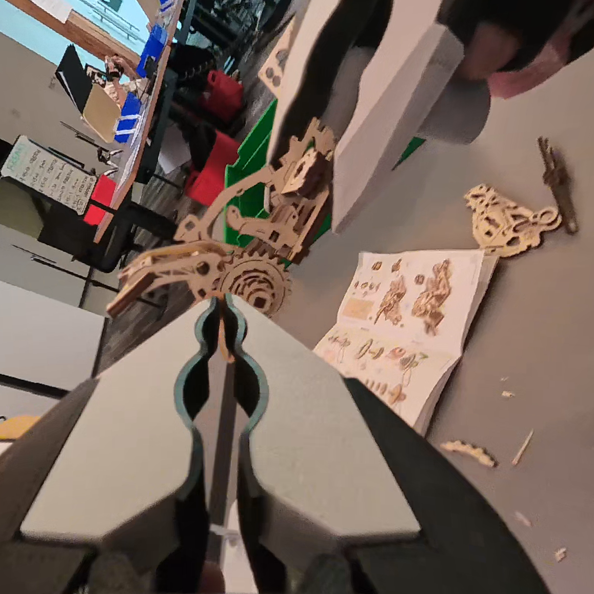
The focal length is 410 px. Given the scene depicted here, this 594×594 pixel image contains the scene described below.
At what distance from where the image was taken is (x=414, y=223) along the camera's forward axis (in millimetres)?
478

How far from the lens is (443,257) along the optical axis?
40.5 cm

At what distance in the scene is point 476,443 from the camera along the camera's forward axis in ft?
1.093

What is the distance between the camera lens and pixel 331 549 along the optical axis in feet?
0.198

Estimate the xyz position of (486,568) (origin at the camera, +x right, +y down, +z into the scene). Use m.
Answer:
(0.026, 0.039, 0.061)

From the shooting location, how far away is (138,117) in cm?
272.1

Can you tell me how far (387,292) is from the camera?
1.487 ft

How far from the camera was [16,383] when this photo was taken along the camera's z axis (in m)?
1.706

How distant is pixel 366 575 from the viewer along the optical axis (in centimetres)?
5.7

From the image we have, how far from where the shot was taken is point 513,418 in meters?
0.322
